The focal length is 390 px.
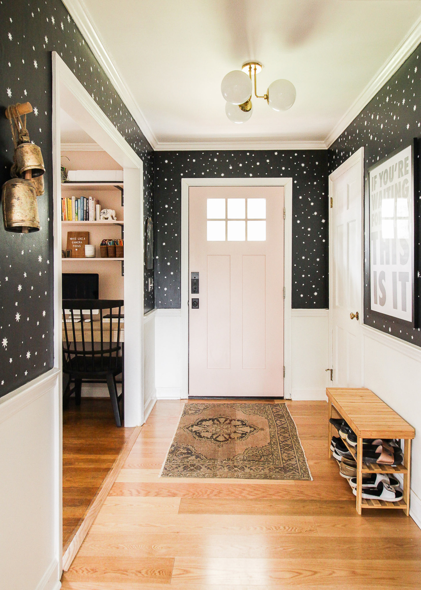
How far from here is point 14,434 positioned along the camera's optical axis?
1252 mm

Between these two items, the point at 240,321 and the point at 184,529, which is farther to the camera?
the point at 240,321

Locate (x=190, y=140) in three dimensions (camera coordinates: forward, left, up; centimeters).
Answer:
(364, 18, 143)

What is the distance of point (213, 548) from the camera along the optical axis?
1747 millimetres

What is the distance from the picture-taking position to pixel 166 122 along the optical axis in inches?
125

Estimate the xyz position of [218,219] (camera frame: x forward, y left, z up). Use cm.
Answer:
(375, -8, 73)

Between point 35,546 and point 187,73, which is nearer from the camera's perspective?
point 35,546

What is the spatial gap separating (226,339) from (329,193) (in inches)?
65.4

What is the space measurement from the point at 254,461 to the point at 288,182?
8.13 ft

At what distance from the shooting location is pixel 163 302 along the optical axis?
3799mm

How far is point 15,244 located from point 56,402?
26.3 inches

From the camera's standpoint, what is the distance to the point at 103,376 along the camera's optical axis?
10.4 ft

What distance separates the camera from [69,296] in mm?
3668

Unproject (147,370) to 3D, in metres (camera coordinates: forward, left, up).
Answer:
(3.44, 0.56, -0.66)

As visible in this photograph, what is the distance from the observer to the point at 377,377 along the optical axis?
2.50m

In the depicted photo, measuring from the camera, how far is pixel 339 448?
94.9 inches

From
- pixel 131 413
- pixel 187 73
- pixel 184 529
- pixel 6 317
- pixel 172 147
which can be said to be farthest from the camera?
pixel 172 147

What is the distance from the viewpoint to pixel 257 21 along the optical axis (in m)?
1.86

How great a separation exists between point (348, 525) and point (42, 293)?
1771 mm

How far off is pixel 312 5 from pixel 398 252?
1283mm

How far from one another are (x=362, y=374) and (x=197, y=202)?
2.12 metres

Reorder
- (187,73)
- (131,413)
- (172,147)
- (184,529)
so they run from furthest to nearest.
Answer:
(172,147) → (131,413) → (187,73) → (184,529)
